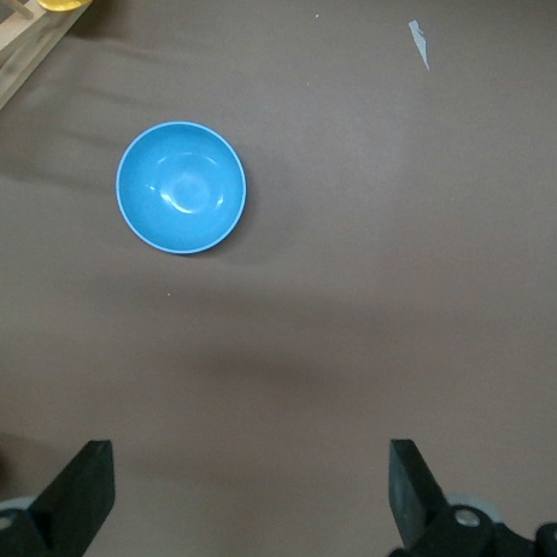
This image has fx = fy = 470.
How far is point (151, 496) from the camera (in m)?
0.586
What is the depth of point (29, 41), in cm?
48.9
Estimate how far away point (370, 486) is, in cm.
58.0
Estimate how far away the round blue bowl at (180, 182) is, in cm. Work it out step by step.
True size ~ 13.7 cm
Opposite edges: (180, 122), (180, 253)
Apparent size = 253 - 122 = 131 px
Depth = focal length * true size / apparent size = 470 * 13.7 / 131 = 49.2 cm
